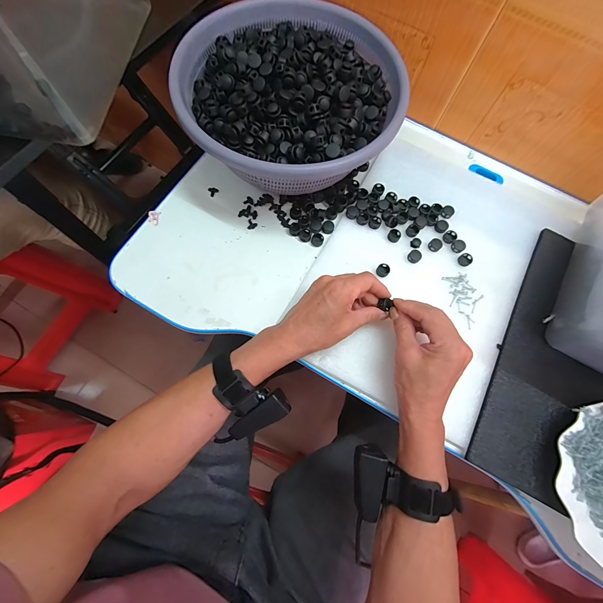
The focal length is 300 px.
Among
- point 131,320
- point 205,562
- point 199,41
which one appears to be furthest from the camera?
point 131,320

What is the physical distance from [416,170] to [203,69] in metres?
0.336

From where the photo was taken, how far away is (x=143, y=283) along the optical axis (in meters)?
0.403

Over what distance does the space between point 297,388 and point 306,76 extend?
34.27 inches

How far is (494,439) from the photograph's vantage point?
0.345 meters

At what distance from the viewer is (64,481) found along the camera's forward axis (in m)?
0.264

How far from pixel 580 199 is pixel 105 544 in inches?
31.72

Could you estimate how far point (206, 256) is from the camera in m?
0.421

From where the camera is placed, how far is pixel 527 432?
350 mm

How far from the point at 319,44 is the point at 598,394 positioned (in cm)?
54.8

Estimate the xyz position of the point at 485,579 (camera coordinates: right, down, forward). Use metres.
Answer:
(0.475, 0.715, 0.778)

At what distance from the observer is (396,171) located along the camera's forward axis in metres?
0.459

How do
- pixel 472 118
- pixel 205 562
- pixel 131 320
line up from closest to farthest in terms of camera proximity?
pixel 205 562
pixel 472 118
pixel 131 320

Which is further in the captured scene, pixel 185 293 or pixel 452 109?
pixel 452 109

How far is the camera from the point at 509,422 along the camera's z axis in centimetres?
35.2

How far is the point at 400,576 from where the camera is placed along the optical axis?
0.281 m

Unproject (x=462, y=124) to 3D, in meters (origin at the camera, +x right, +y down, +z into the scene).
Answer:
(0.255, -0.282, 0.480)

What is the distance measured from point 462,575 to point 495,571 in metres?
0.084

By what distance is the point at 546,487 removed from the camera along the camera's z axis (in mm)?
324

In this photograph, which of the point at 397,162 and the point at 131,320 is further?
the point at 131,320

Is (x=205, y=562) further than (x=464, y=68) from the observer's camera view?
No

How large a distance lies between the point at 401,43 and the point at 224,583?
0.755m

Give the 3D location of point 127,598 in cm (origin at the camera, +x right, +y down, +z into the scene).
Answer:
(-15.9, 26.9, 27.5)
